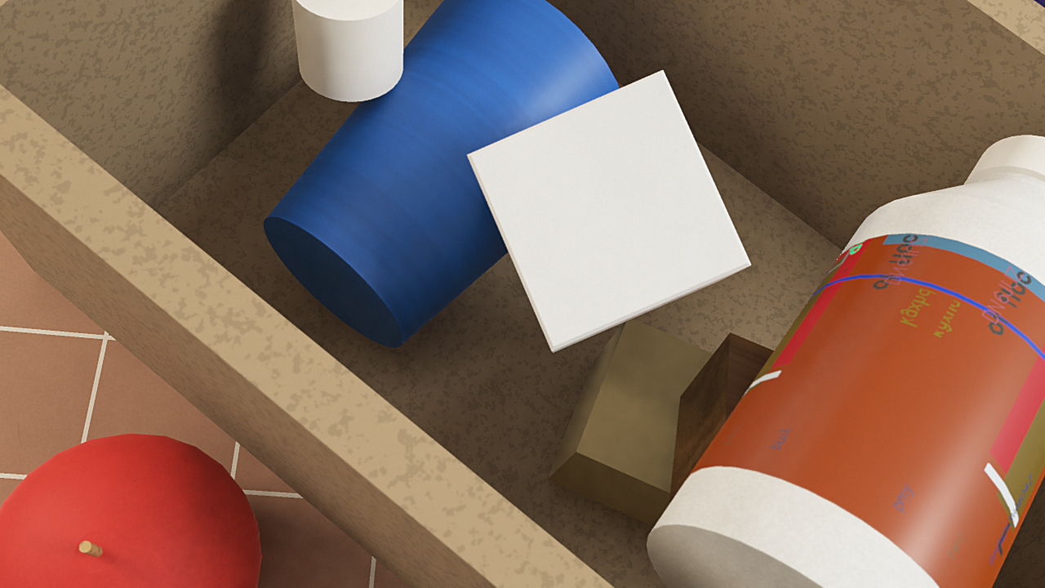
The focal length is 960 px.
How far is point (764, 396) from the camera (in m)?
0.203
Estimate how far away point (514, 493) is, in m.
0.297
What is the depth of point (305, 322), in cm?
30.6
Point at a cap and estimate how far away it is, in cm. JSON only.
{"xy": [349, 46], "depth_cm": 24.9}
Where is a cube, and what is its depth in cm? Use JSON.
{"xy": [608, 211], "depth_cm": 21.4}
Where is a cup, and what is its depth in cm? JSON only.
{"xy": [412, 171], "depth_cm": 25.6}
